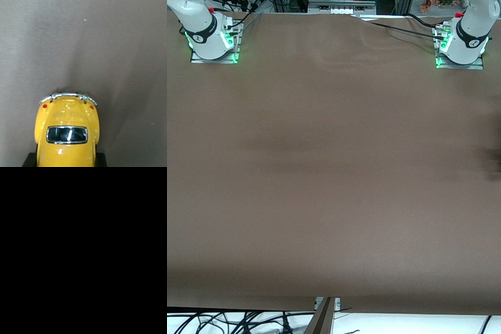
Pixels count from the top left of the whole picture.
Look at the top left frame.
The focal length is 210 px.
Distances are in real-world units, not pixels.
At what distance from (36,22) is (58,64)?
0.04m

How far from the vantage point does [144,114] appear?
170mm

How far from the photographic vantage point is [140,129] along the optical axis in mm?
171

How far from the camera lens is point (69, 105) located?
144 mm

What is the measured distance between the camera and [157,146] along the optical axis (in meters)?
0.17

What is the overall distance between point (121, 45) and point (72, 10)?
0.148ft

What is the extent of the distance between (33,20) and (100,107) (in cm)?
8.3

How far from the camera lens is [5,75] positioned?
15.7cm

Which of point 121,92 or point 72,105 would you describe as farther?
point 121,92

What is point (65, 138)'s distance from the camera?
134 mm

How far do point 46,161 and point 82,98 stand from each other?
0.05m

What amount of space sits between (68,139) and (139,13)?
106 mm

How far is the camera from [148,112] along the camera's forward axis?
17.0 centimetres

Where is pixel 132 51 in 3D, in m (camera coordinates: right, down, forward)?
(0.038, -0.025, 0.162)

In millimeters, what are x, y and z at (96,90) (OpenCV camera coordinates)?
(10, 6, 164)

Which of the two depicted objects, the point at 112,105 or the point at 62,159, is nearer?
the point at 62,159

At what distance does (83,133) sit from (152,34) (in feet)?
0.30

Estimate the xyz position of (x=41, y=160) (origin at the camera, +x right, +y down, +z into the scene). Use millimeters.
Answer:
(-27, 50, 134)

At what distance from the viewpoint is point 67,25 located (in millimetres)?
156

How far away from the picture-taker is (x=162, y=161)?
17.7 centimetres

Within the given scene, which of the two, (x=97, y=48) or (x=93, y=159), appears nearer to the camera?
(x=93, y=159)
